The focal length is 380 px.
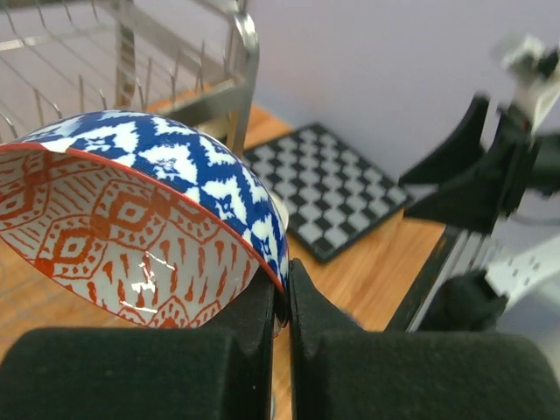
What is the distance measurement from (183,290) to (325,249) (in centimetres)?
53.4

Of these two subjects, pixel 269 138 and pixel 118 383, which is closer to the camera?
pixel 118 383

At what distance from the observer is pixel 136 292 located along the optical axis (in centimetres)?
17.6

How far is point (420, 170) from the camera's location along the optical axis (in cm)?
41.3

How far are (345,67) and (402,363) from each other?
89.5cm

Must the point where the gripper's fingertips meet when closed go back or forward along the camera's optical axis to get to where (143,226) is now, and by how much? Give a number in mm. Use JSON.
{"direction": "forward", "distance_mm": 23}

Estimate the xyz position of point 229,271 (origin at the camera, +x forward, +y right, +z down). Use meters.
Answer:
(0.168, -0.022, 0.027)

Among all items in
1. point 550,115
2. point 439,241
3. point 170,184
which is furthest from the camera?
point 439,241

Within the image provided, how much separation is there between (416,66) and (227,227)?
77.2cm

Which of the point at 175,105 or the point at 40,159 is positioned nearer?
the point at 40,159

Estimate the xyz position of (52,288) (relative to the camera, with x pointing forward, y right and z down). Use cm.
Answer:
(55.4, -33.6, 11.6)

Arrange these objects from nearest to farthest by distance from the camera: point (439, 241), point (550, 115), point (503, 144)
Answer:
point (503, 144), point (550, 115), point (439, 241)

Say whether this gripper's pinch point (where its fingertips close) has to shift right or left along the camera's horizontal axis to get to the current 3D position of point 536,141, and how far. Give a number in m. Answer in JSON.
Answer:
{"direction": "right", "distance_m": 0.211}

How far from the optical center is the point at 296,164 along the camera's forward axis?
2.738 ft

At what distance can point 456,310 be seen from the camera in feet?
1.82

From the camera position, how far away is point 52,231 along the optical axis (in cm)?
15.9

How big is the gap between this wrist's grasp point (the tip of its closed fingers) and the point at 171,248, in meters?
0.06

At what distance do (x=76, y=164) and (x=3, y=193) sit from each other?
1.04 inches

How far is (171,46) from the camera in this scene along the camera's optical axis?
1.297 feet

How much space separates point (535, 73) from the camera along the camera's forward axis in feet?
0.98

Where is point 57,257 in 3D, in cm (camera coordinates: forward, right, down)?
(16.2, -9.6, 2.1)

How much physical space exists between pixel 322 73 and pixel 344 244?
0.43 meters

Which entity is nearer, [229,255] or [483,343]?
[483,343]

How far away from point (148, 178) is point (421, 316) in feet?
2.21

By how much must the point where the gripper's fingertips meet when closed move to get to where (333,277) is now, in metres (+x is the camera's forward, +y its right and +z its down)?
(0.531, 0.096, 0.102)

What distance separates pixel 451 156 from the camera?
397mm

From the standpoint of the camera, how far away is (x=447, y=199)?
0.35 meters
